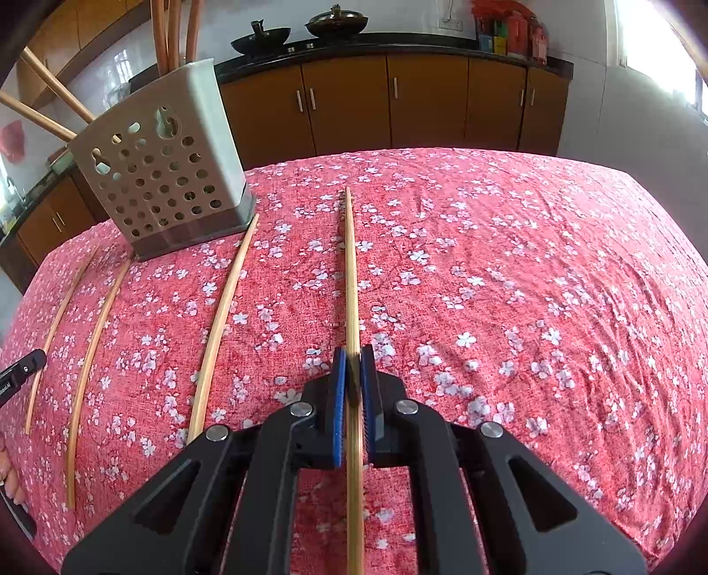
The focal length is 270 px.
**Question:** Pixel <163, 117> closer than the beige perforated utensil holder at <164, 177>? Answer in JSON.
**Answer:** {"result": true}

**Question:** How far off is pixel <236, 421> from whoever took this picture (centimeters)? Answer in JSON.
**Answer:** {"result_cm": 11.2}

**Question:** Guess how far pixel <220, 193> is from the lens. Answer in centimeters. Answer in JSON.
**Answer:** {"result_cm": 18.2}

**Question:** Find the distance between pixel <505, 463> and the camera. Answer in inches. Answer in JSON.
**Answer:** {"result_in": 2.0}

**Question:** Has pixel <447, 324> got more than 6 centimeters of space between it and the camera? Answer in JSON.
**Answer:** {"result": true}

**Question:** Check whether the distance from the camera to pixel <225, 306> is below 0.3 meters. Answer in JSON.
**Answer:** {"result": true}

